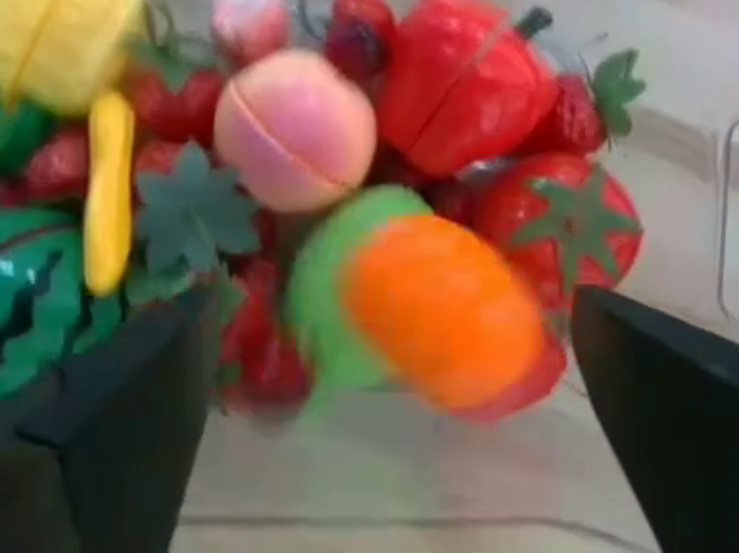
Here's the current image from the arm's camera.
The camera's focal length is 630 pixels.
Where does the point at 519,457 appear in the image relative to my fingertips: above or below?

below

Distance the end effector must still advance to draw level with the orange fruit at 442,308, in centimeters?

5.8 centimeters

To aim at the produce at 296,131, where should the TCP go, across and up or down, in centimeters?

left: 2.9 centimeters, up: 0.8 centimeters

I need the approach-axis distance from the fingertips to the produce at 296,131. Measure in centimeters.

9.7 centimeters

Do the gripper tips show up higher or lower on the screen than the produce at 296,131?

lower

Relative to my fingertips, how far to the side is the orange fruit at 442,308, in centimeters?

right: 1.4 centimeters

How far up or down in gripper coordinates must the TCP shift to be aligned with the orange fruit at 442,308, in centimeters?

down: 3.2 centimeters

